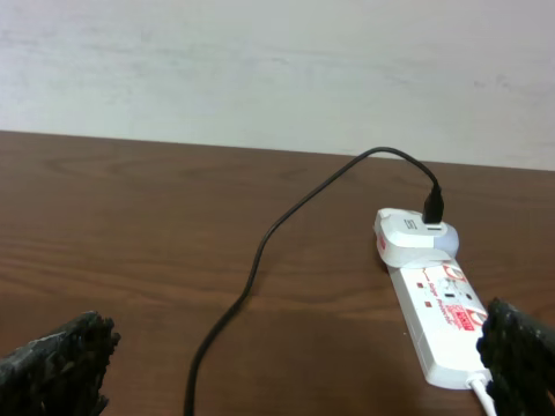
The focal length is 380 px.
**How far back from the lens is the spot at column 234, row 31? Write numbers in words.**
fifty-three centimetres

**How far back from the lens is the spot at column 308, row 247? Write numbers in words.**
forty centimetres

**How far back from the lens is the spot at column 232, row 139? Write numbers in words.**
sixty-one centimetres

